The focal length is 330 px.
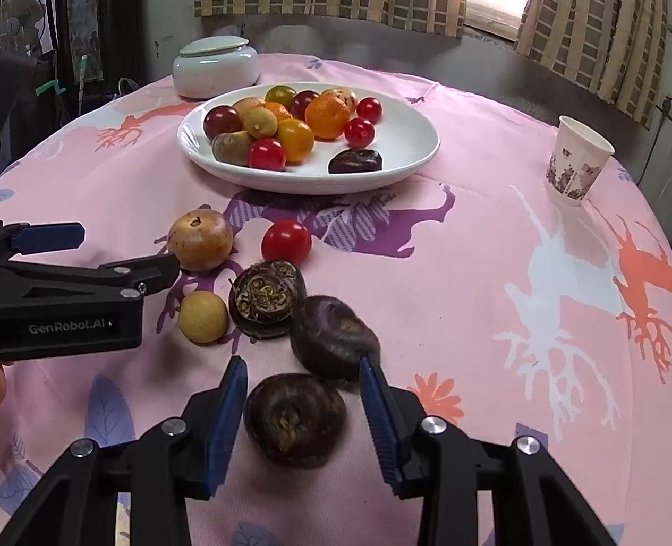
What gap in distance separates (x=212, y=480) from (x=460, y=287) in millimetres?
182

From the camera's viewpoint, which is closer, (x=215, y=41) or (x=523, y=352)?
(x=523, y=352)

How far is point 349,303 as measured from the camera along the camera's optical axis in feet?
0.613

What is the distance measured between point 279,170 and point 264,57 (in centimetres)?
48.7

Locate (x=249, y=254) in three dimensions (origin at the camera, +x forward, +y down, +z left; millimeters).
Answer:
(203, -12, 55)

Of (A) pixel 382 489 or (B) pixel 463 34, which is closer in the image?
(A) pixel 382 489

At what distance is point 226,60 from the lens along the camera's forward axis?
37.5 cm

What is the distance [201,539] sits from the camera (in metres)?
0.094

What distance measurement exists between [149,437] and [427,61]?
42.86 inches

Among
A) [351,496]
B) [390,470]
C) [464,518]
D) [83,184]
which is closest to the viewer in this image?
[464,518]

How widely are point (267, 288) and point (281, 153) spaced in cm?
12.7

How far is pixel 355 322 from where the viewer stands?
15.5 cm

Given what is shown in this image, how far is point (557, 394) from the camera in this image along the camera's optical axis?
0.492ft

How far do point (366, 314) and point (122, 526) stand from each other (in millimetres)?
171

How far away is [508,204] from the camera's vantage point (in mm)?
273

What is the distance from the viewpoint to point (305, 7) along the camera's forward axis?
79.0 centimetres

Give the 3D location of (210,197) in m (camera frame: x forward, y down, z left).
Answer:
(0.244, -0.062, 0.100)

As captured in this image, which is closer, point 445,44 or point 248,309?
point 248,309

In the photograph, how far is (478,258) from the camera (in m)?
0.221

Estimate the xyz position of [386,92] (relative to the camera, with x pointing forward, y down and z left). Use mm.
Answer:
(430, -267, -81)

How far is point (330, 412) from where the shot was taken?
0.403 ft

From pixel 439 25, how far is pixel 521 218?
0.775 metres

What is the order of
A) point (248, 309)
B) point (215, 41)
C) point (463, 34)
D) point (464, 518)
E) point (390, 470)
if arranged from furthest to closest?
1. point (463, 34)
2. point (215, 41)
3. point (248, 309)
4. point (390, 470)
5. point (464, 518)
